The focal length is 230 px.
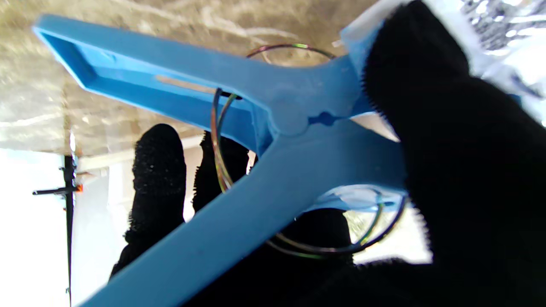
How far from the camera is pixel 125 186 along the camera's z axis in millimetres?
609

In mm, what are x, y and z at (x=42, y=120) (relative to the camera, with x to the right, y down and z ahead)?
(-284, -41, 293)

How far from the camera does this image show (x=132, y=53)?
0.074 meters

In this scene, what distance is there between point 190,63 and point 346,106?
0.047 meters

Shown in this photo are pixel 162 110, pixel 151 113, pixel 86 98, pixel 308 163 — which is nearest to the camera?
pixel 308 163

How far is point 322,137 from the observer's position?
6.0 cm

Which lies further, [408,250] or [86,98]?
[408,250]

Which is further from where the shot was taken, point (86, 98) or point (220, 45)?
point (86, 98)

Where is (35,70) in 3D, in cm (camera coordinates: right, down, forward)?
(-19.5, -7.0, 19.4)

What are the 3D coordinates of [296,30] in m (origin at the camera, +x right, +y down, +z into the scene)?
(0.026, -0.102, 0.194)

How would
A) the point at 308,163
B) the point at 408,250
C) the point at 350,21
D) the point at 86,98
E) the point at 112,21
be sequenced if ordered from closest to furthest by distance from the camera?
the point at 308,163 → the point at 112,21 → the point at 350,21 → the point at 86,98 → the point at 408,250

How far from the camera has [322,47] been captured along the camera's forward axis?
0.226 metres

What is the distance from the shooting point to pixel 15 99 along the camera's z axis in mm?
233

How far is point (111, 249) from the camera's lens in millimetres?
607

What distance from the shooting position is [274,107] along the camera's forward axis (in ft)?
0.206

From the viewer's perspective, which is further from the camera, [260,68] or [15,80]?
[15,80]

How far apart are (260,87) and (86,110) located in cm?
31.5

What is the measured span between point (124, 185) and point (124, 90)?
0.595 m

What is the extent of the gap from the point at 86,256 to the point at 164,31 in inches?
28.39

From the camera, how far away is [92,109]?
11.30 inches

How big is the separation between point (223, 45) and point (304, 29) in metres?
0.069

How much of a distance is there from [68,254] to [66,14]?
0.790 m

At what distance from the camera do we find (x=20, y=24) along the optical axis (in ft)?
0.475
